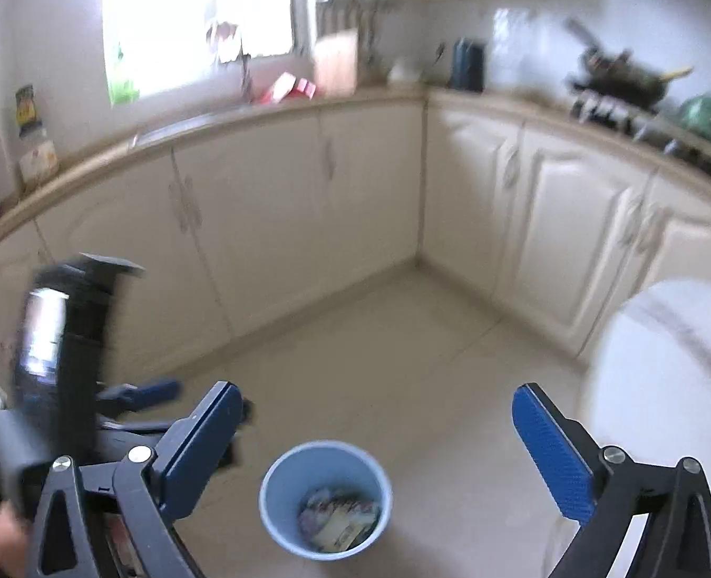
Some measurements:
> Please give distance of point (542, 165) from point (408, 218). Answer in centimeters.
67 cm
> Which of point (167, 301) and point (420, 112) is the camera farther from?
point (420, 112)
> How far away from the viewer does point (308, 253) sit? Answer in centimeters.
119 cm
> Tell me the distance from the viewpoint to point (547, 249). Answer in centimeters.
92 cm
